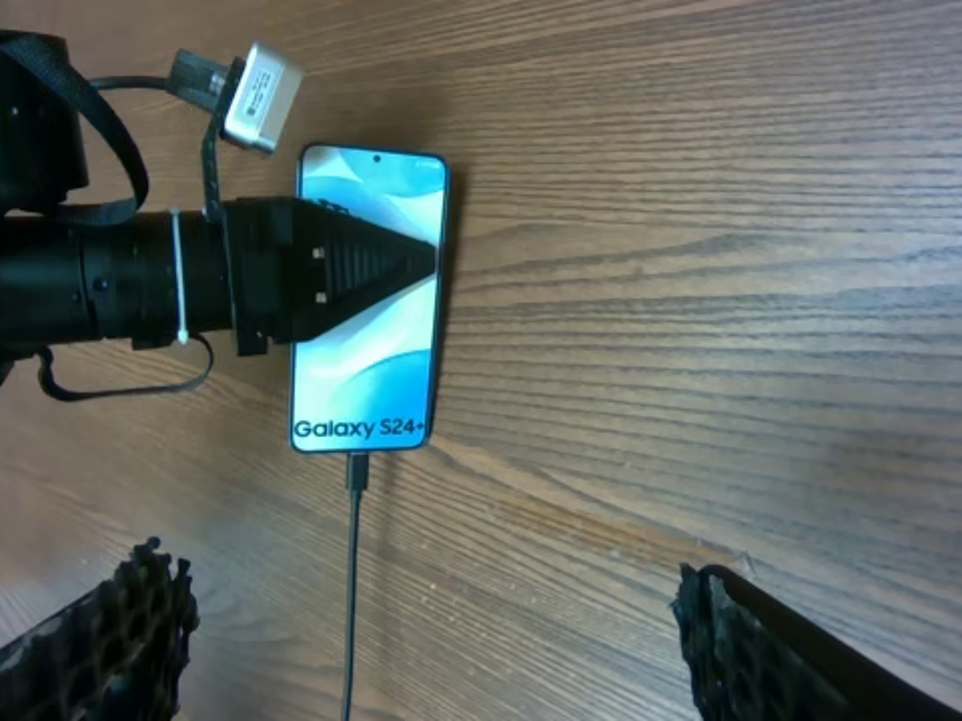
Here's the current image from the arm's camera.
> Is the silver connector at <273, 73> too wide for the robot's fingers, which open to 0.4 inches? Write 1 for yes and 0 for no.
1
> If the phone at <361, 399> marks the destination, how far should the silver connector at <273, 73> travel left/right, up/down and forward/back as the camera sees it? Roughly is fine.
1 inch right, 6 inches down, 3 inches forward
